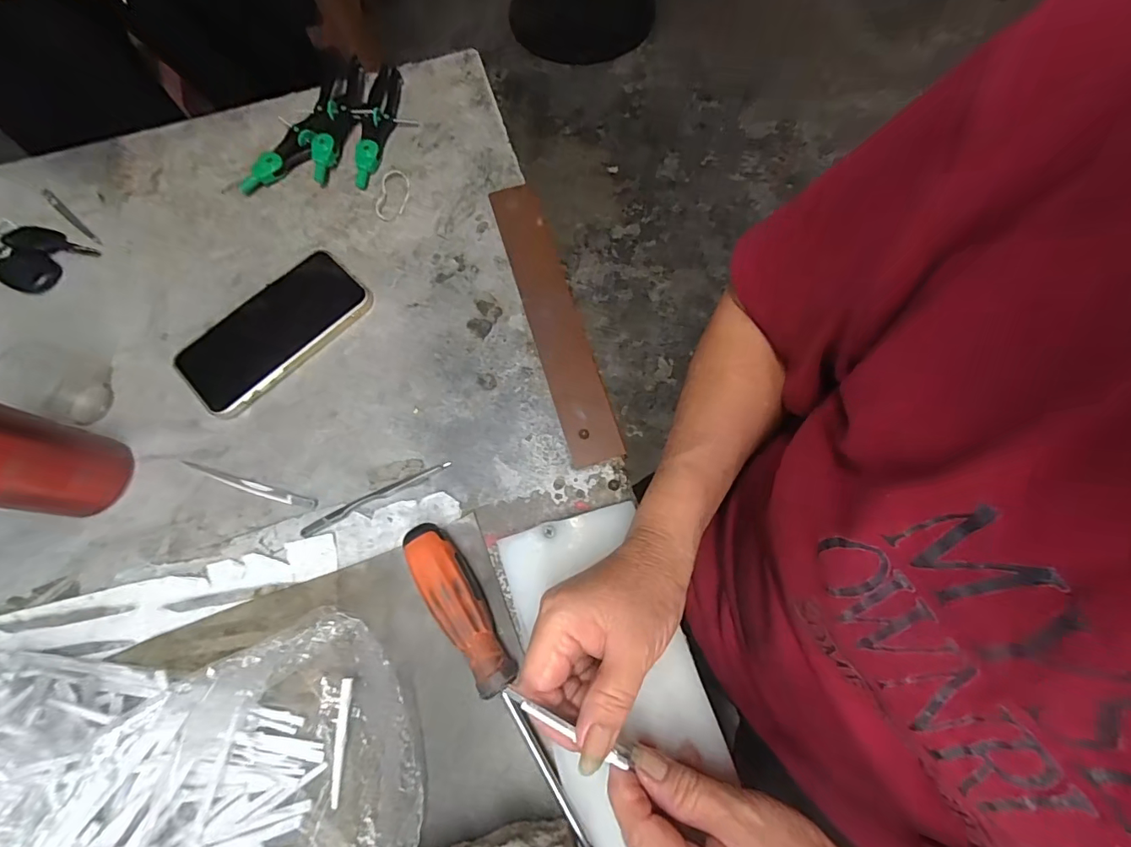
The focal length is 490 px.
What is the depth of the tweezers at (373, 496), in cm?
34.1
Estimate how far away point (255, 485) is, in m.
0.35
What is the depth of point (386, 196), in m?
0.43
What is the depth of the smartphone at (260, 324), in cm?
38.9
